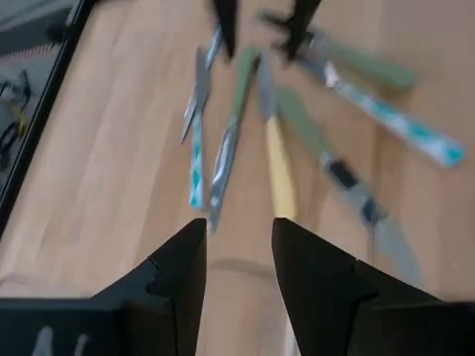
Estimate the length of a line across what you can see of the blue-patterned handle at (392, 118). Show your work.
Actual span: about 12.3 cm
Endpoints: (336, 85), (461, 160)
Span in pixels = sqrt((461 - 336)^2 + (160 - 85)^2) = 146 px
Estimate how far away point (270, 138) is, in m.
0.321
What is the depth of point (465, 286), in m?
0.208
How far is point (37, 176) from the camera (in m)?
0.531
